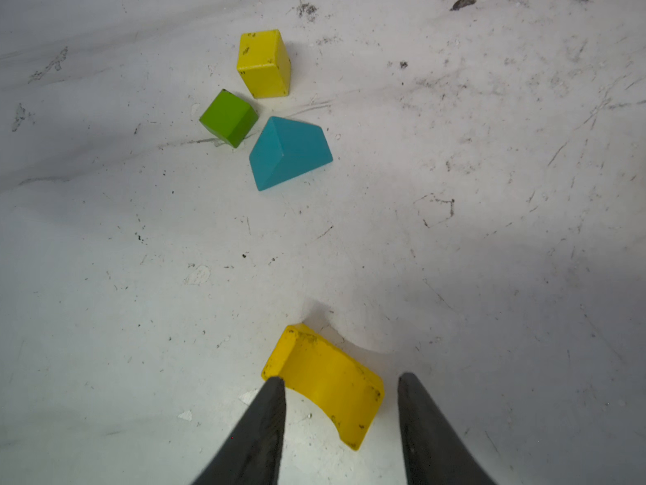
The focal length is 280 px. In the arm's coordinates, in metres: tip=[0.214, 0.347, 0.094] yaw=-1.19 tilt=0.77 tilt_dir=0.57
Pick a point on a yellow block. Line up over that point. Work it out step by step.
Yellow block: pixel (317, 370)
Spot straight below the gripper: (355, 362)
Error right in the image ≈ -0.020 m
Error up in the image ≈ -0.004 m
Image right, in the arm's axes = (cos(yaw), sin(yaw)) = (cos(-1.19), sin(-1.19)) = (0.372, -0.928)
Image up, in the arm's axes = (-sin(yaw), cos(yaw)) = (0.928, 0.372)
Move = error right × image right + error up × image up = -0.020 × (0.372, -0.928) + (-0.004) × (0.928, 0.372) = (-0.011, 0.017) m
Goal = tip + move = (0.214, 0.347) + (-0.011, 0.017) = (0.203, 0.364) m
Distance to move = √((-0.011)² + 0.017²) = 0.02025 m
Lined up before the move (within 0.02 m)? 0.02025 ≥ 0.02, so no
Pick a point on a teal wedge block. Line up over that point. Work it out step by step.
Teal wedge block: pixel (289, 151)
Spot straight below the gripper: (355, 362)
Error right in the image ≈ -0.037 m
Error up in the image ≈ 0.116 m
Image right, in the arm's axes = (cos(yaw), sin(yaw)) = (cos(-1.19), sin(-1.19)) = (0.372, -0.928)
Image up, in the arm's axes = (-sin(yaw), cos(yaw)) = (0.928, 0.372)
Move = error right × image right + error up × image up = -0.037 × (0.372, -0.928) + 0.116 × (0.928, 0.372) = (0.094, 0.077) m
Goal = tip + move = (0.214, 0.347) + (0.094, 0.077) = (0.308, 0.424) m
Distance to move = √(0.094² + 0.077²) = 0.122 m
Lined up before the move (within 0.02 m)? 0.122 ≥ 0.02, so no
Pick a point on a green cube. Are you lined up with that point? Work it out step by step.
Green cube: pixel (229, 117)
Spot straight below the gripper: (355, 362)
Error right in the image ≈ -0.089 m
Error up in the image ≈ 0.153 m
Image right, in the arm's axes = (cos(yaw), sin(yaw)) = (cos(-1.19), sin(-1.19)) = (0.372, -0.928)
Image up, in the arm's axes = (-sin(yaw), cos(yaw)) = (0.928, 0.372)
Move = error right × image right + error up × image up = -0.089 × (0.372, -0.928) + 0.153 × (0.928, 0.372) = (0.109, 0.140) m
Goal = tip + move = (0.214, 0.347) + (0.109, 0.140) = (0.323, 0.487) m
Distance to move = √(0.109² + 0.140²) = 0.177 m
Lined up (within 0.02 m)? 0.177 ≥ 0.02, so no
